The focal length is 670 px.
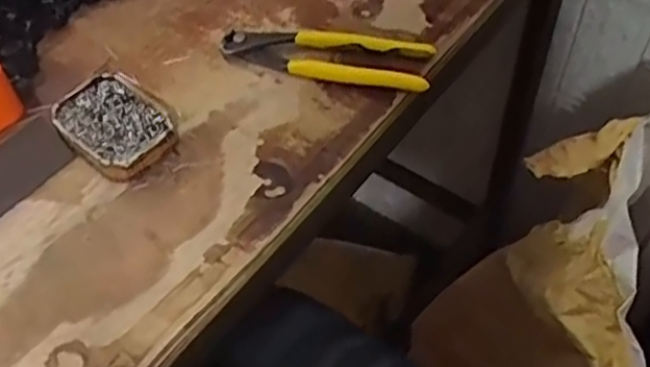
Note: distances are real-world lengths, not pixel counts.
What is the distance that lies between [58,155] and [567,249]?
0.400 metres

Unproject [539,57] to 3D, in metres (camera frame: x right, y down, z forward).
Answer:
(0.251, -0.147, 0.786)

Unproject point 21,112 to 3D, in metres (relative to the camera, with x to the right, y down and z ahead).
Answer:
(-0.229, -0.054, 0.505)

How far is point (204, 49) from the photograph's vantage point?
0.533m

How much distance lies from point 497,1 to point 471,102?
1.187 feet

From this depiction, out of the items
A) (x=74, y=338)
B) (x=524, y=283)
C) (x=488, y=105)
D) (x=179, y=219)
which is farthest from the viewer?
(x=488, y=105)

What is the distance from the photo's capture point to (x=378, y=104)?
1.606 feet

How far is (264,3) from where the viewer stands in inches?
22.21

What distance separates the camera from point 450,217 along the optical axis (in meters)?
1.081

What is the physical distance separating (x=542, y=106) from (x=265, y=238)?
1.766 feet

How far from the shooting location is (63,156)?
474 mm

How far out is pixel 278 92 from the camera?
1.653 feet

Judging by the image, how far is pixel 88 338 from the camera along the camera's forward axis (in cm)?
40.0

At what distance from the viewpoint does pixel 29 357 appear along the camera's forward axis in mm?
393

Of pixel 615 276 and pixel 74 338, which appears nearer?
pixel 74 338

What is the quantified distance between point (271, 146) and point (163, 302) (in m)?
0.135

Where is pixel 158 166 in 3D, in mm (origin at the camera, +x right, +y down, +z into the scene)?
(-118, -12, 475)

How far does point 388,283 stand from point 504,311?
0.483 meters

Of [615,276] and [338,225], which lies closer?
[615,276]

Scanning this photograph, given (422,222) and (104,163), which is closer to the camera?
(104,163)

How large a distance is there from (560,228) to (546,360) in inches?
5.43

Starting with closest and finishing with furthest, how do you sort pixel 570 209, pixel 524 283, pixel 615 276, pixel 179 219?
1. pixel 179 219
2. pixel 615 276
3. pixel 524 283
4. pixel 570 209

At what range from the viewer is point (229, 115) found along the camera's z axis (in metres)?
0.495
